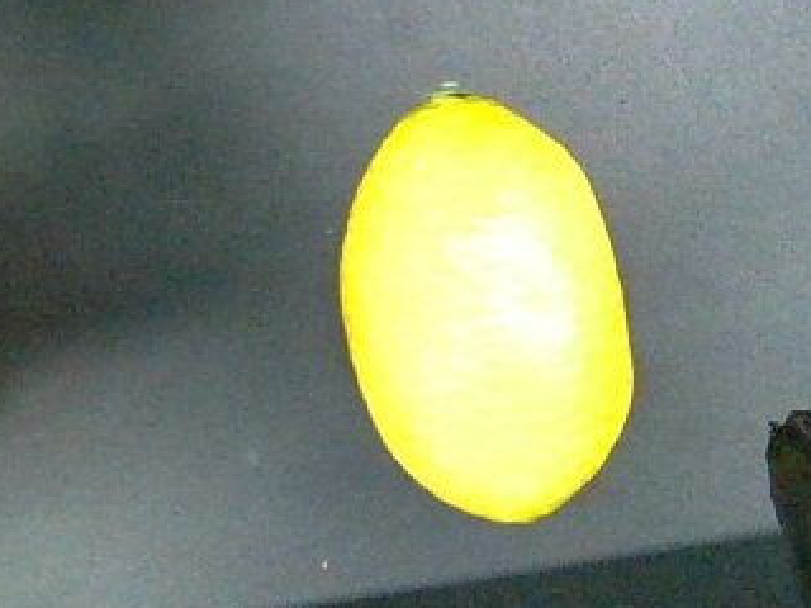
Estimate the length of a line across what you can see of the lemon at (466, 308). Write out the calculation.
Real size ≈ 5.1 cm
Edge pixels: (346, 339), (617, 271)
Apparent size = √((617 − 346)² + (339 − 271)²) = 279 px
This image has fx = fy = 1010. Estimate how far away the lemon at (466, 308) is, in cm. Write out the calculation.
Depth = focal length × real size / apparent size = 1010 × 5.1 / 279 = 18.5 cm
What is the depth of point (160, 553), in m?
0.24
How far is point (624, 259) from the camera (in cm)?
21.6
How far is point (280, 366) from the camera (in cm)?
23.7
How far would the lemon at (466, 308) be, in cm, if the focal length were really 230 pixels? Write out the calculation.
Depth = focal length × real size / apparent size = 230 × 5.1 / 279 = 4.2 cm
